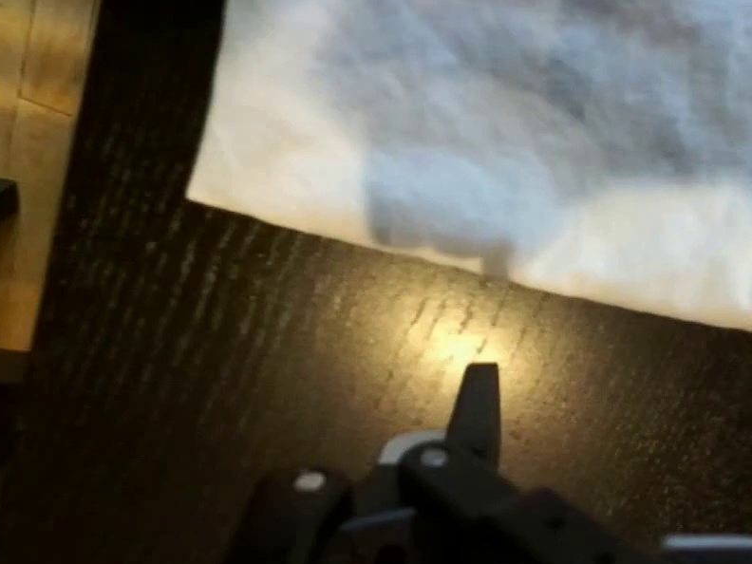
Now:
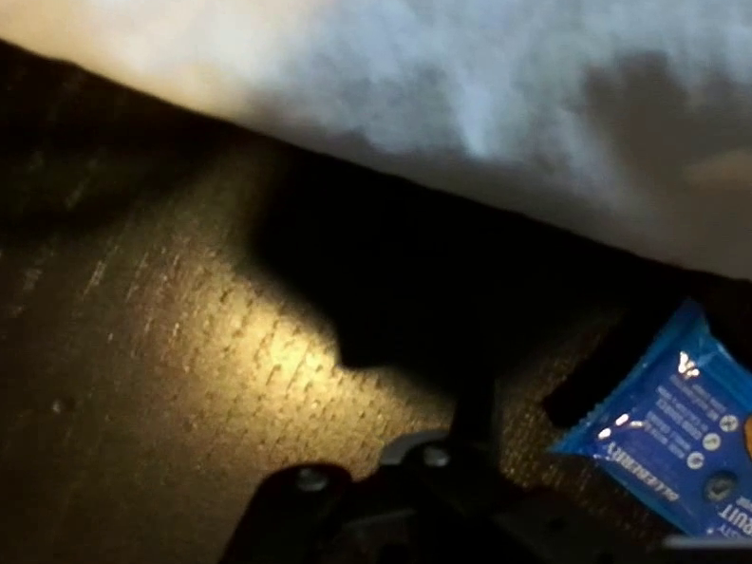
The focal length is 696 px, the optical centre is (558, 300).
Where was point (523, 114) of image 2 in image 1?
out of view
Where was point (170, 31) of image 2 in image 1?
[556, 255]
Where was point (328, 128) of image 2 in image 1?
[647, 299]
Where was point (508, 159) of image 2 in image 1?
out of view
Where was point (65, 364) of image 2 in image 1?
hidden
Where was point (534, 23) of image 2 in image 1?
out of view
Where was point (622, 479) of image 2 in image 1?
out of view
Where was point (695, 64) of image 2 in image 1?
out of view
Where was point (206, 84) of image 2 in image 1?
[574, 282]
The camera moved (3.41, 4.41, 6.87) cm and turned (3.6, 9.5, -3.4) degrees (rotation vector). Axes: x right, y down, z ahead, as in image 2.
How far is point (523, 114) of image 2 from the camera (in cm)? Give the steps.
Same point in image 1: out of view, so can't triangulate
Depth ≈ 13.0 cm
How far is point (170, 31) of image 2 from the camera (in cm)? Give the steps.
Same point in image 1: (556, 255)
Lens distortion: small
With the camera's turn undone = (556, 255) rotated by (-3.6, -9.5, 3.4) degrees = (441, 295)
Disparity in x = 441 - 170 = 271 px
Pixels from centre = 441 - 558 = -117 px
Depth = (focal length × move right - pixels from centre × move ahead) / disparity = (696 × 3.41 - (-117) × 6.87) / 271 = (2373.36 - (-803.79)) / 271 = 3177.15 / 271 = 11.7 cm
